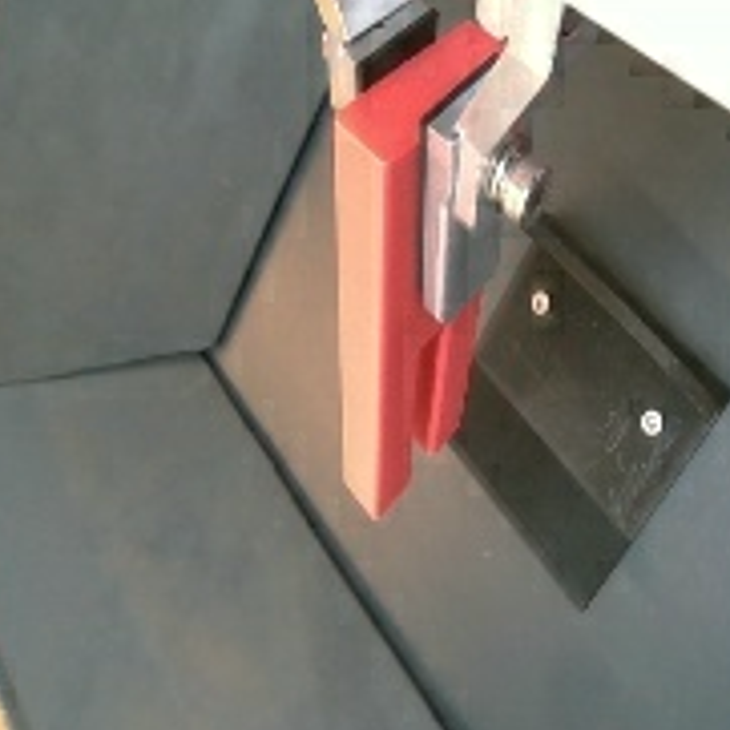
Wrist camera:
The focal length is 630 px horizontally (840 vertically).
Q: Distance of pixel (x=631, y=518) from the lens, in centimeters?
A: Around 32.6 centimeters.
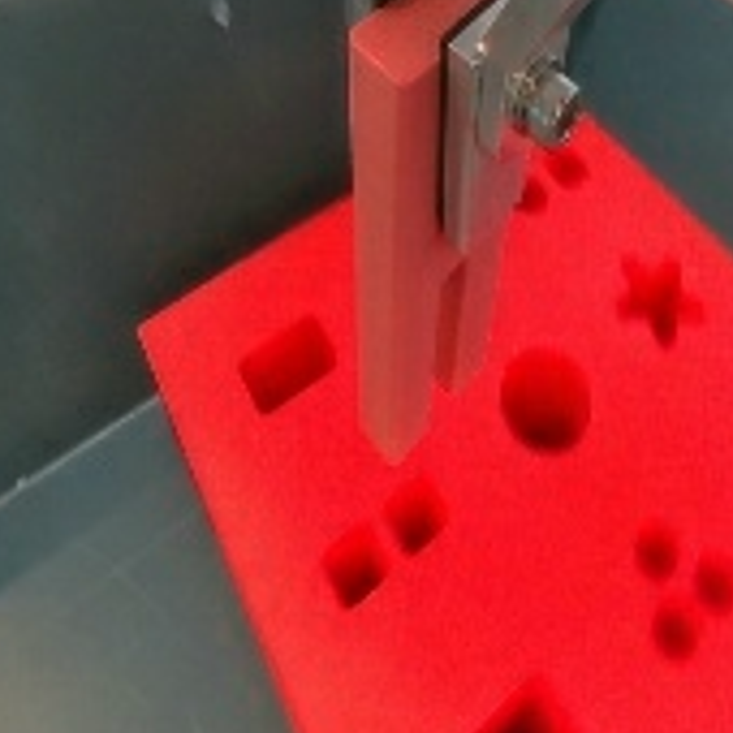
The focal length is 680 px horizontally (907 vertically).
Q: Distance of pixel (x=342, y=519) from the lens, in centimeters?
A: Around 24.1 centimeters.
